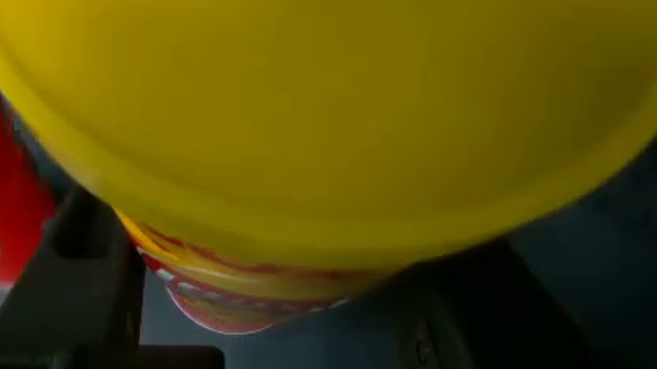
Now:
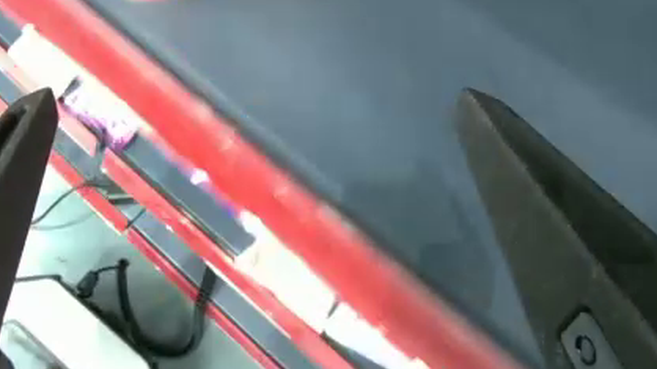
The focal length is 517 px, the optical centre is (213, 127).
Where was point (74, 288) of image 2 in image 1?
out of view
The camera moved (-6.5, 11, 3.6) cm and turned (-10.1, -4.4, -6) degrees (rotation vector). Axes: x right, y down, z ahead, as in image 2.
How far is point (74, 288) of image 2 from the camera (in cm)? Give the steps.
Match in image 1: out of view, so can't triangulate
Depth by eye ≈ 108.5 cm
